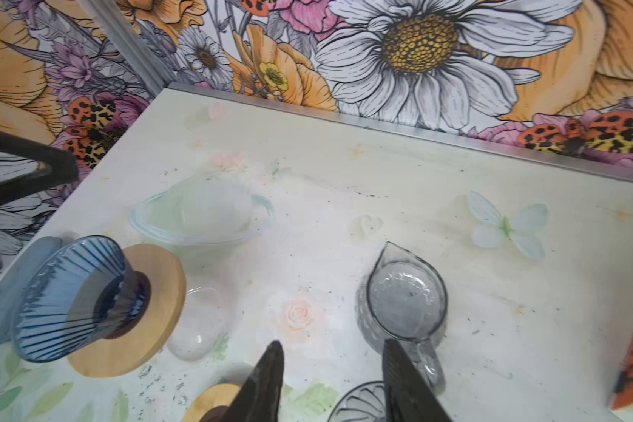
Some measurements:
Counting only the direction the gripper points, the blue ribbed dripper located at (x=73, y=294) is ahead of the jaw tips by 5 inches.
The left-right offset of the blue ribbed dripper located at (x=73, y=294) with respect to the end effector is 10 inches to the left.
